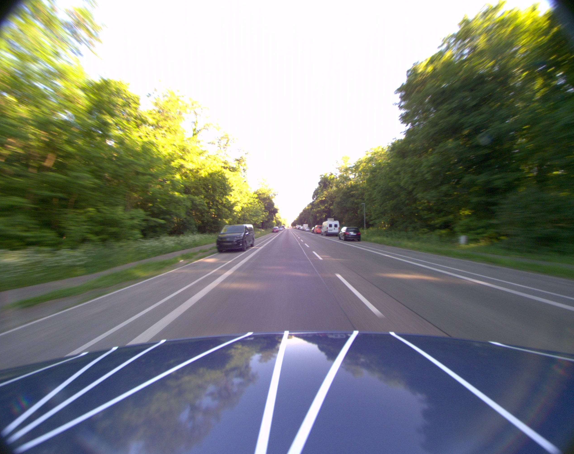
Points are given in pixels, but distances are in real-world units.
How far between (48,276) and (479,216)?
2475cm

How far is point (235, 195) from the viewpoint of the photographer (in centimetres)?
3637

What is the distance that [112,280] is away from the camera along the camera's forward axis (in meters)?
7.26

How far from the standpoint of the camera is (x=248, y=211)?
175 feet

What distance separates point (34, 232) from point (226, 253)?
334 inches

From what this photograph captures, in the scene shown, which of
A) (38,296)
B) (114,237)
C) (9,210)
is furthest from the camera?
(114,237)

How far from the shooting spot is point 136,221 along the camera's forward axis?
12.5m

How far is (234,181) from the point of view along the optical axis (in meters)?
36.5

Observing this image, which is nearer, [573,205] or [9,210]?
[9,210]

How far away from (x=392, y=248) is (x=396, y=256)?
4402mm

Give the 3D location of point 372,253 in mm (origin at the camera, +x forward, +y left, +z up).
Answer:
(12486, -5189, -1590)

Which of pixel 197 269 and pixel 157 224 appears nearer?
pixel 197 269

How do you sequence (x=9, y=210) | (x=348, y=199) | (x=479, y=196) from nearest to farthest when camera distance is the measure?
(x=9, y=210) → (x=479, y=196) → (x=348, y=199)

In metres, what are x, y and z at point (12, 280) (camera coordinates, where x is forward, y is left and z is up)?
(6.41, 8.61, -1.68)

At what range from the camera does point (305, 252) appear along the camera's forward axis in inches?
510

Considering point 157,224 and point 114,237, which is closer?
point 114,237

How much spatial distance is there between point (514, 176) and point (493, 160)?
7.10 feet

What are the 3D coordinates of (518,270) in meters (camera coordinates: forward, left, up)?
(7.51, -8.47, -1.58)

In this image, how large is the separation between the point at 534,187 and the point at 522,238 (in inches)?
108

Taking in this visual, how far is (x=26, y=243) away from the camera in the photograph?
8584mm

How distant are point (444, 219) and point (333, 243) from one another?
993 centimetres

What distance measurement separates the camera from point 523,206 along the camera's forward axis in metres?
10.9

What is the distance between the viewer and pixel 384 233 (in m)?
26.9
